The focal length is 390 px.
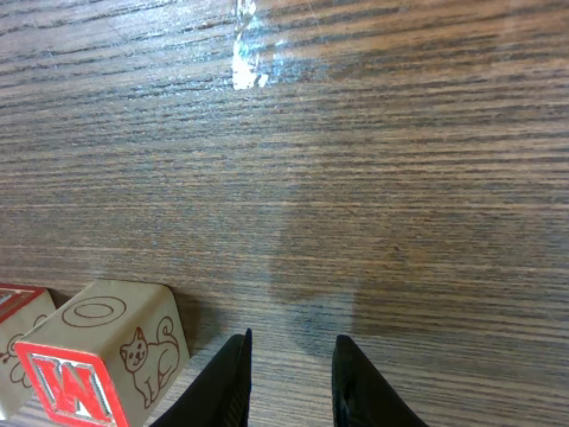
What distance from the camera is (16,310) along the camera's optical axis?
12.6 centimetres

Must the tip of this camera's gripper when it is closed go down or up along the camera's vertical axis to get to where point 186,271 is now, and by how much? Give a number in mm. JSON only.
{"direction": "up", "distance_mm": 18}

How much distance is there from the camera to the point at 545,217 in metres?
0.08

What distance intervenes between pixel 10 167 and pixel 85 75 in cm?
4.5

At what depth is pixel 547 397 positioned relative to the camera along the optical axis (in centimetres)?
9.4

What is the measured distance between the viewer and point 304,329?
10.8cm

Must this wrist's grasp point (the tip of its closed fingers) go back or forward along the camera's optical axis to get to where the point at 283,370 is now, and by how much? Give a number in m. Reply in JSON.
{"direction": "forward", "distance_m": 0.023}

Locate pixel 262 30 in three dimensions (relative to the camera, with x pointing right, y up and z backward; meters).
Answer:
(-0.005, 0.038, -0.079)

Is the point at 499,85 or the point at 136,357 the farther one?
the point at 136,357

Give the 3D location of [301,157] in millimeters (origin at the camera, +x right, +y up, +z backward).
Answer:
(4, 13, -88)

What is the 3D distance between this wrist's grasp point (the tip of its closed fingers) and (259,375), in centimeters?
3.3

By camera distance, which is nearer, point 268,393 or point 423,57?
point 423,57

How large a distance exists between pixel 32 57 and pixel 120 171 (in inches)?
1.40

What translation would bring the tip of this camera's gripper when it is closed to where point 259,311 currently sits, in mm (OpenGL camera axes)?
(-9, 7, -16)

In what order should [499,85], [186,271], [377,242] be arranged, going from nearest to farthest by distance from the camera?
1. [499,85]
2. [377,242]
3. [186,271]

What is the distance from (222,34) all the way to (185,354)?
0.10m

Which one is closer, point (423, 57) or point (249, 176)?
point (423, 57)

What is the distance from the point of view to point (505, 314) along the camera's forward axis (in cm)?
8.8

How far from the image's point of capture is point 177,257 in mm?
112

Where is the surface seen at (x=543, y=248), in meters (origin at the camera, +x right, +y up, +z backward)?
(0.055, -0.007, -0.080)

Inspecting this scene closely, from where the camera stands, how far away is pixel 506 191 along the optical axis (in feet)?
0.25

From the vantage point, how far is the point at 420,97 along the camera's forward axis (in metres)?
0.07

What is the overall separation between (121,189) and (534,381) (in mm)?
118

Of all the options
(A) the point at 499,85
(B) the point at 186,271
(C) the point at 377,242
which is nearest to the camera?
(A) the point at 499,85

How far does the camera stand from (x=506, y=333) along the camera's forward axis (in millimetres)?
90

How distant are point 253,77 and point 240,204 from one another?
31mm

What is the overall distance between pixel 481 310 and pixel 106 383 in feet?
0.30
